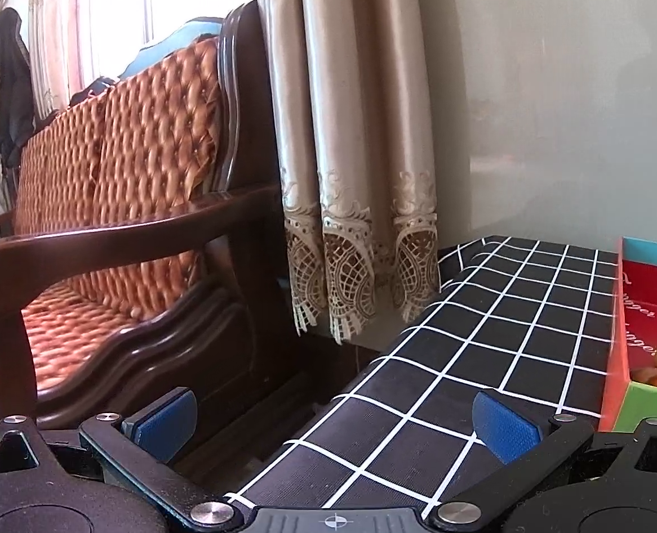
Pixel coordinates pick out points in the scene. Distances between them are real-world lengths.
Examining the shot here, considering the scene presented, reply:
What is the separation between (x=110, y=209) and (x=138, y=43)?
25.94 inches

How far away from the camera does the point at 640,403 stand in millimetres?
126

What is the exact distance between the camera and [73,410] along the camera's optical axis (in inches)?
17.55

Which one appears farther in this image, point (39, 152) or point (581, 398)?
point (39, 152)

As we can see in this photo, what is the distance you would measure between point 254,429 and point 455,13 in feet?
2.352

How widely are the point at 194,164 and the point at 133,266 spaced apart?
0.263 m

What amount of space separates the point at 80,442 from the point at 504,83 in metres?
0.590

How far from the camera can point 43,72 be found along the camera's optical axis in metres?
1.306

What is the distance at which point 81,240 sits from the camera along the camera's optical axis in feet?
1.254

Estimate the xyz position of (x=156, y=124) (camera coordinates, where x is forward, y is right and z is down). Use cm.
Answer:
(70.6, -31.8, -26.5)

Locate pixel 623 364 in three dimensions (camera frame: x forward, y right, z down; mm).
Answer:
(141, 123, 40)

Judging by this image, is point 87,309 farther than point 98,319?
Yes

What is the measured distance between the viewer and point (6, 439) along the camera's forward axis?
0.227 ft

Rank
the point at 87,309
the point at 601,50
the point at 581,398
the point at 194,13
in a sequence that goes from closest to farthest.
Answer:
the point at 581,398
the point at 601,50
the point at 87,309
the point at 194,13

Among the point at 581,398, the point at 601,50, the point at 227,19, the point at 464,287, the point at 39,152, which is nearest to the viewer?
the point at 581,398

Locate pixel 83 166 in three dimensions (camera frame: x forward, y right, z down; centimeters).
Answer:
(94.1, -63.5, -26.7)

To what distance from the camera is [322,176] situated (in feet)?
1.689

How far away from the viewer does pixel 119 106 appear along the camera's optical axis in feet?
2.689

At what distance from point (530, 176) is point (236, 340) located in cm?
49.4

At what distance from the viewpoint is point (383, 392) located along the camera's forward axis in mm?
239

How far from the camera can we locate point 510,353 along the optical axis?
0.264 meters

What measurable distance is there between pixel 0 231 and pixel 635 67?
2304mm

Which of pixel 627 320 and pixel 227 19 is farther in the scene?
pixel 227 19
